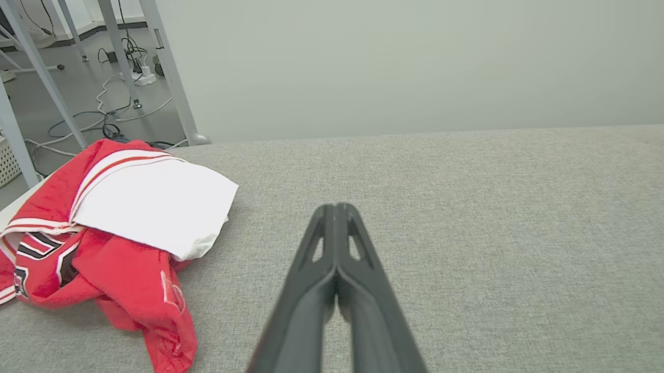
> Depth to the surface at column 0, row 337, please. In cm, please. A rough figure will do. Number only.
26
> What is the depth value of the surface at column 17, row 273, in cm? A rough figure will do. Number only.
24
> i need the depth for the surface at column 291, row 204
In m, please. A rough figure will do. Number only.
0.34
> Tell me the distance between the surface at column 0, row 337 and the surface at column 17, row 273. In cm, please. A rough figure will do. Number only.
6
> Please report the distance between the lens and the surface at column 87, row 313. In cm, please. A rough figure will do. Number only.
26
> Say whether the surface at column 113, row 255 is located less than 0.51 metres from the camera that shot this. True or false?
true
